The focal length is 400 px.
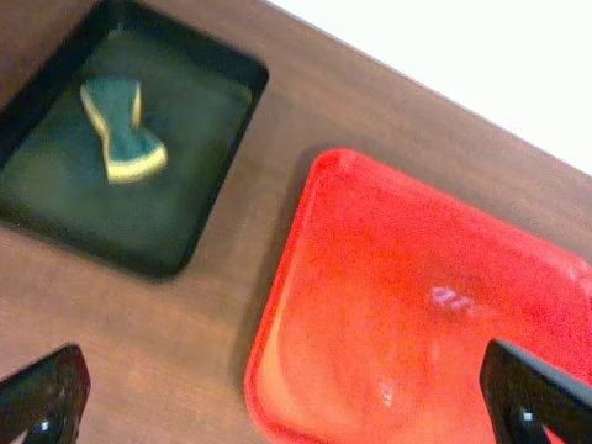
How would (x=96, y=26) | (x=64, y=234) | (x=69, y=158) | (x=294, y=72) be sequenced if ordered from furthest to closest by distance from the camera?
(x=294, y=72), (x=96, y=26), (x=69, y=158), (x=64, y=234)

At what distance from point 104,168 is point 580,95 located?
0.59m

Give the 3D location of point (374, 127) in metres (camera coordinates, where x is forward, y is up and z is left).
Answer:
(0.506, 0.119, -0.098)

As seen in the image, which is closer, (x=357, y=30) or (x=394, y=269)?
(x=394, y=269)

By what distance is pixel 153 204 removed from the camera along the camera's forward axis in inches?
14.49

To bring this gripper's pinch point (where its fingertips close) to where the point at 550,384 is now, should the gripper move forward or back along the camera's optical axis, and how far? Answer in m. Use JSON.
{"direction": "back", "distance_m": 0.023}

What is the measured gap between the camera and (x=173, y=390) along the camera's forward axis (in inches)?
12.42

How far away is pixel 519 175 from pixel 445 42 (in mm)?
210

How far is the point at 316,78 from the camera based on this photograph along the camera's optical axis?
50.8 cm

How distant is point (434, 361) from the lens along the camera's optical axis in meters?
0.40

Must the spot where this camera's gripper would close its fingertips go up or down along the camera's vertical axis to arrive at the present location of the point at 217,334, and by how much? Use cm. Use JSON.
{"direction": "down", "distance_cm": 6.3}

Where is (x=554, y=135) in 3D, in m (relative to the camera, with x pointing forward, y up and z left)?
(0.594, 0.128, -0.381)

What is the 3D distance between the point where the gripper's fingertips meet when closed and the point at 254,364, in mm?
258

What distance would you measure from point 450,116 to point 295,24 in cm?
24.9

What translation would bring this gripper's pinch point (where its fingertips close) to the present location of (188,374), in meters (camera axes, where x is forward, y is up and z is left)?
(0.229, -0.090, 0.085)

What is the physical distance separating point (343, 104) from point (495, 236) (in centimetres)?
25.0

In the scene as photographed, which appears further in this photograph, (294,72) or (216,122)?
(294,72)

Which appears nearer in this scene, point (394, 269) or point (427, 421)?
point (427, 421)

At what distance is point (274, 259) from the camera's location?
0.39 m

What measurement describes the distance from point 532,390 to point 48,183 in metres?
0.38

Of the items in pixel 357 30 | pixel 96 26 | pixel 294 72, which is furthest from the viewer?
pixel 357 30

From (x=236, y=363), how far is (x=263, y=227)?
0.13 metres

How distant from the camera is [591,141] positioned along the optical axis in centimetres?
58.7

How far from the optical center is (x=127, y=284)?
0.34 m

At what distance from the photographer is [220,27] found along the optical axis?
48.8cm

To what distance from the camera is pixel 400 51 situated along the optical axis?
553 millimetres

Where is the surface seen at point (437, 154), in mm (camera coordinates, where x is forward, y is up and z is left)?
(524, 87, -183)
